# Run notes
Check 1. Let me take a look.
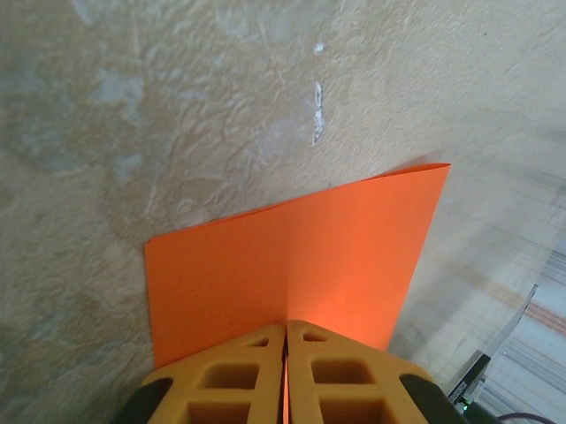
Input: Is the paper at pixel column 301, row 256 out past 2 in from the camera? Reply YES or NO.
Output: YES.
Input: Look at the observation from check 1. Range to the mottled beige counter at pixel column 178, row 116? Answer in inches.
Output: About 2.0 in.
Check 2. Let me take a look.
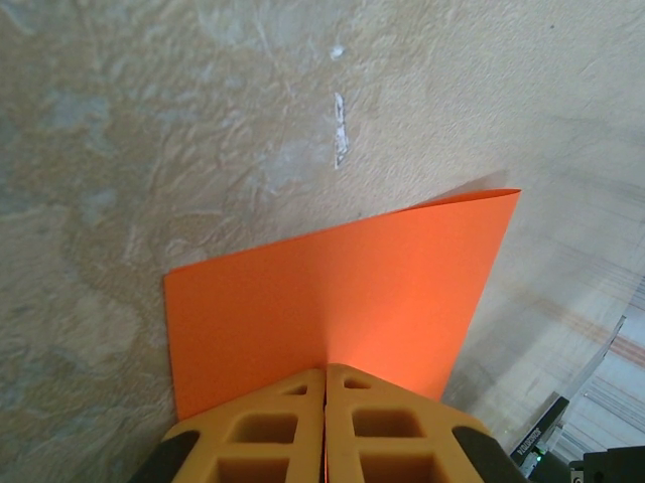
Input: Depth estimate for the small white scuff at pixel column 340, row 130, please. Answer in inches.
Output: About 2.5 in.
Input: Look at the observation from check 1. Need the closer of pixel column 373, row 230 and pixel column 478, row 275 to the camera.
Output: Pixel column 373, row 230.
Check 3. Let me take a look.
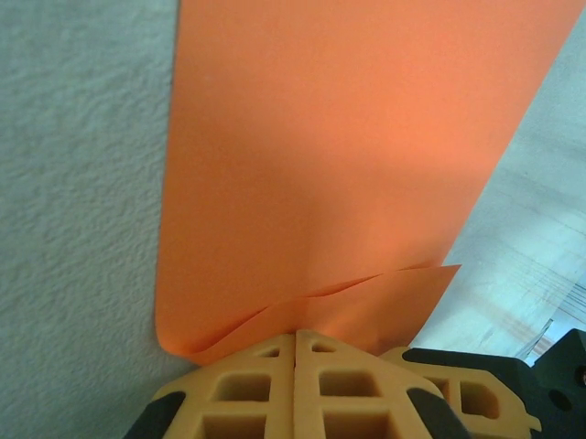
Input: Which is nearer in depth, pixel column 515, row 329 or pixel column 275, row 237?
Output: Pixel column 275, row 237.
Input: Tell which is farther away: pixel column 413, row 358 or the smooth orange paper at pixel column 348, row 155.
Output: Pixel column 413, row 358.
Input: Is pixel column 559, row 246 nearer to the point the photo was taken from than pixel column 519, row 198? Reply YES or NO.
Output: NO.
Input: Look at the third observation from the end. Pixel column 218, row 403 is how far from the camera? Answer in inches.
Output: About 2.3 in.
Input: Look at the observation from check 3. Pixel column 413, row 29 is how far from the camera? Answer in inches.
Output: About 2.6 in.
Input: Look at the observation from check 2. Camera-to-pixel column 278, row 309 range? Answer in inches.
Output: About 2.8 in.
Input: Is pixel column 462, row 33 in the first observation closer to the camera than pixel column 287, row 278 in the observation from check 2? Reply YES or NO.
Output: NO.
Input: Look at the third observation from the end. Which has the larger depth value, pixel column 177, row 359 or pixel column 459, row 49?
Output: Pixel column 459, row 49.
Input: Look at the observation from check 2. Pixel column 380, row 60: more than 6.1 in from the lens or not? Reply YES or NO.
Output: NO.
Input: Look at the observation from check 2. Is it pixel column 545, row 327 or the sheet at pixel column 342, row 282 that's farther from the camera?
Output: Pixel column 545, row 327.
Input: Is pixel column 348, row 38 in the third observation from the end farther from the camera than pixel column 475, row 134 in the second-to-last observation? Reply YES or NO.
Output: NO.
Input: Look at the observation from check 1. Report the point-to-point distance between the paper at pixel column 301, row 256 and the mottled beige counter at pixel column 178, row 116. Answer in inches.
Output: About 1.8 in.
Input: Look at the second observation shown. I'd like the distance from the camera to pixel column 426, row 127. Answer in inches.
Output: About 3.1 in.
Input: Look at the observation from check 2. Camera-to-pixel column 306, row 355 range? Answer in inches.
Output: About 3.3 in.
